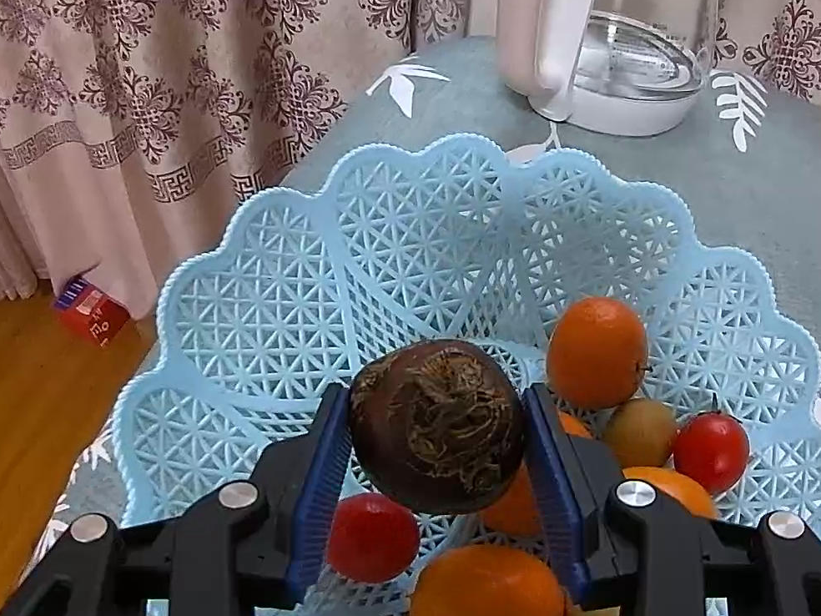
Can I get the width of the dark brown round fruit at column 439, row 425 (millimetres)? Return JSON. -> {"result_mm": 38}
When you look at this photo, can you tell me which of the two, the dark brown round fruit at column 439, row 425 or the light blue lattice basket at column 355, row 241, is positioned farther away from the camera that took it? Return JSON. -> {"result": "light blue lattice basket"}
